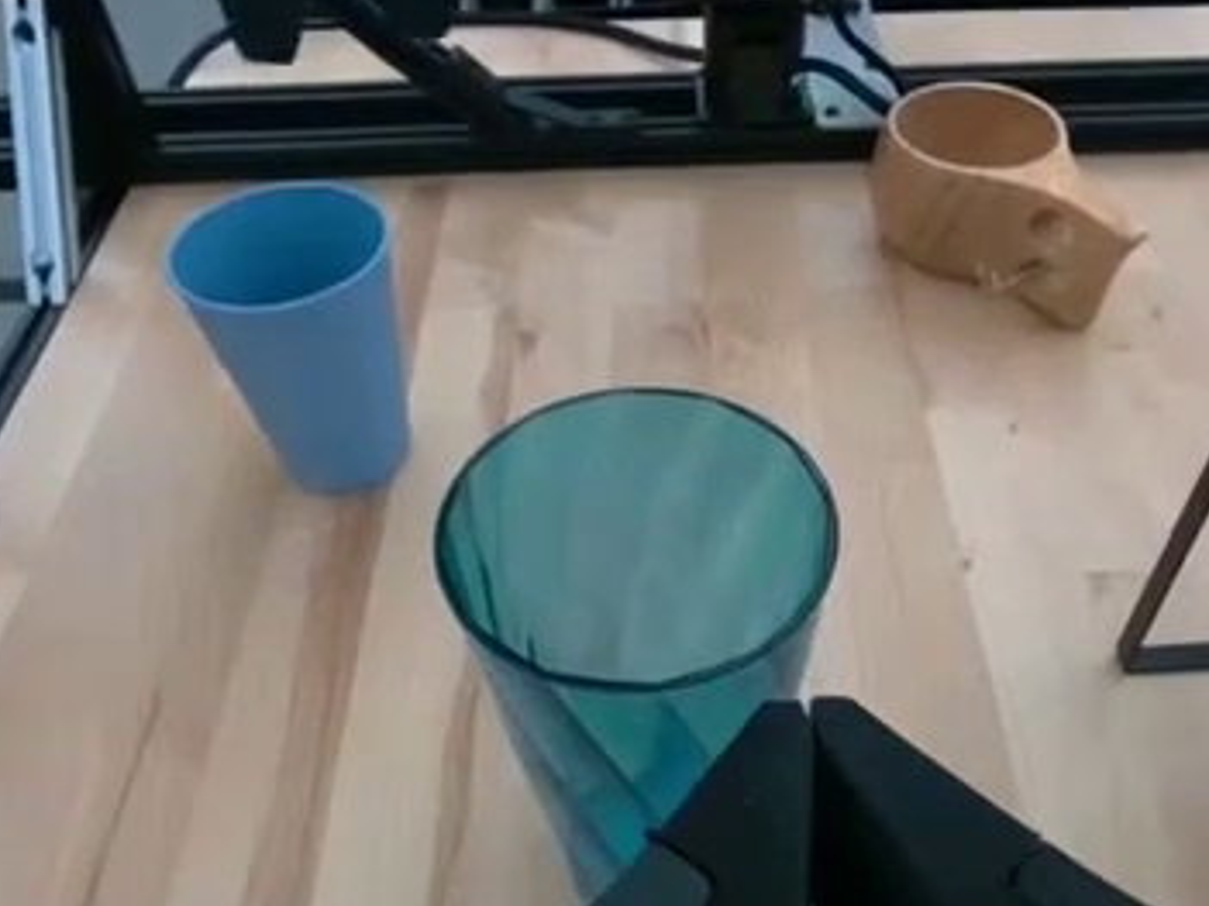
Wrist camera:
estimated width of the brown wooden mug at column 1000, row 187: 133 millimeters
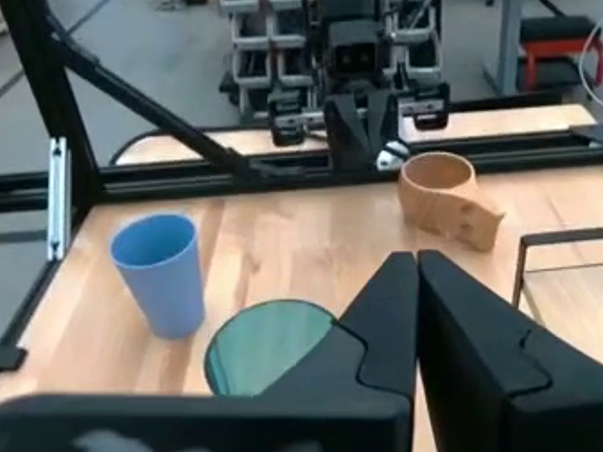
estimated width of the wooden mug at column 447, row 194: 128 millimeters
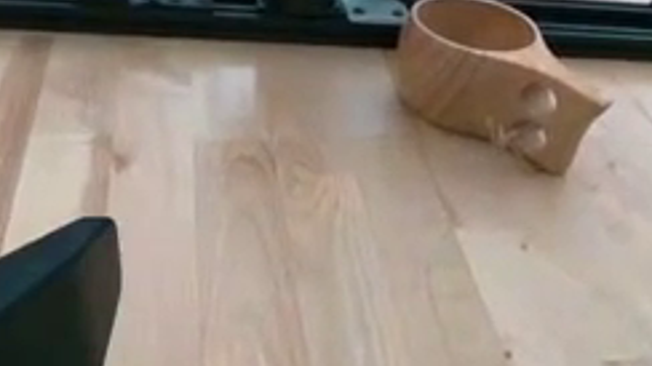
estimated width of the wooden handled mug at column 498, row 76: 90 millimeters
